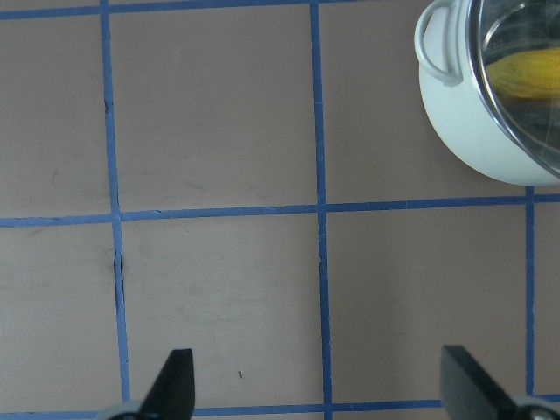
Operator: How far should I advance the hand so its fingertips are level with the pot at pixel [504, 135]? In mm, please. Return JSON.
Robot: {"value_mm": 183}
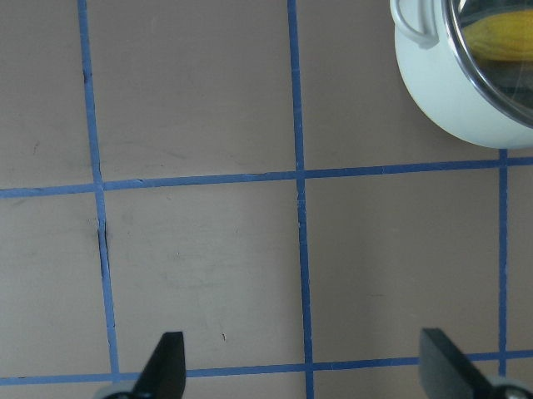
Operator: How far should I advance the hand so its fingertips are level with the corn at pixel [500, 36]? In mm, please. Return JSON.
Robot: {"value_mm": 213}
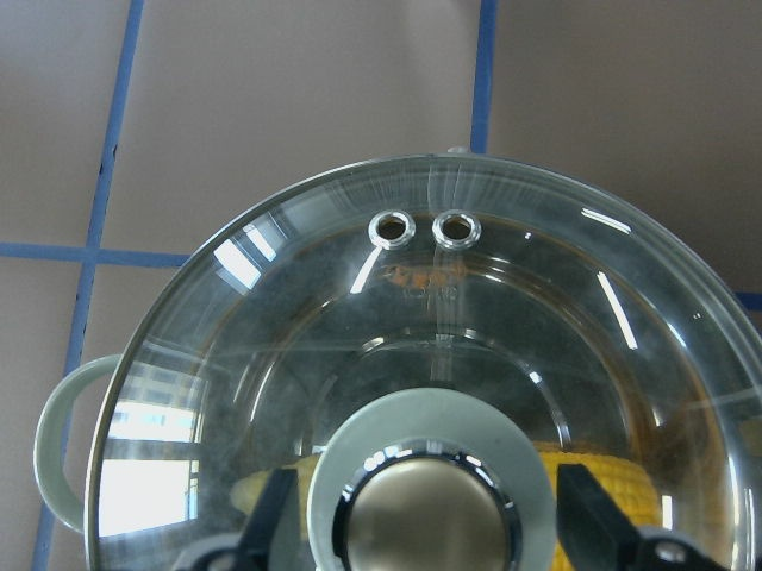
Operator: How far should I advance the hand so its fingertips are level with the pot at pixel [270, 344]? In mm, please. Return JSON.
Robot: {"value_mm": 39}
